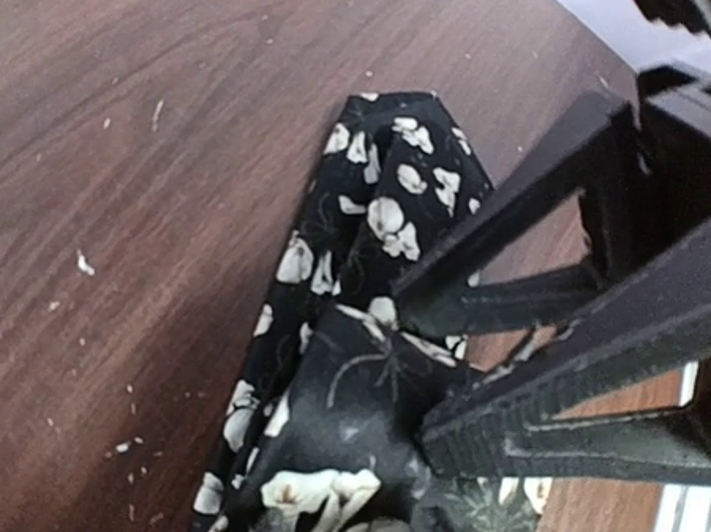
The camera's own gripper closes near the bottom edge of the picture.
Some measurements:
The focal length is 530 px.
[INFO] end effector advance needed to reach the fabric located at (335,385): 1.5 cm.
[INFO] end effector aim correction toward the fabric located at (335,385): 0.4 cm left, 2.4 cm up.
